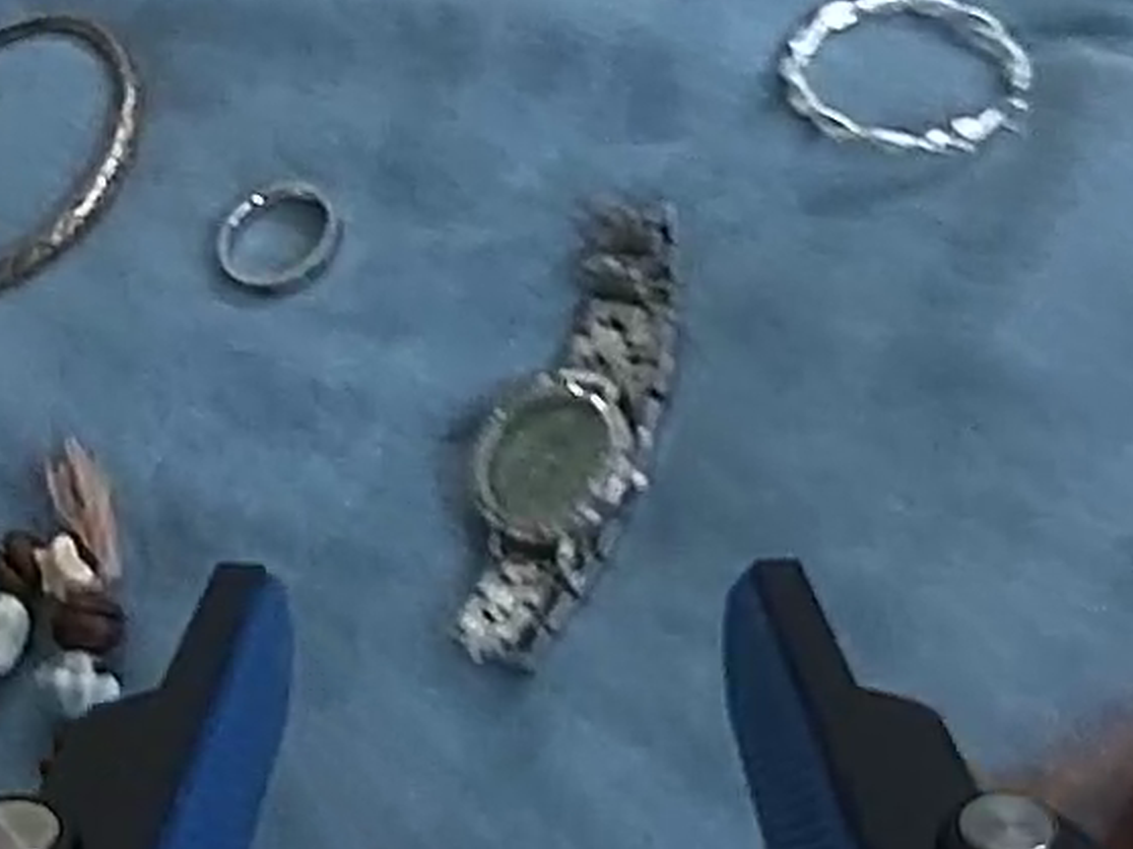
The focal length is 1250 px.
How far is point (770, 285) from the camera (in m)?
0.17
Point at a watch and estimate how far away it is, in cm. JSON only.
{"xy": [565, 443], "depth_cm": 17.0}
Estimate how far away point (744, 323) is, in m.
0.17
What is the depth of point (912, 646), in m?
0.14
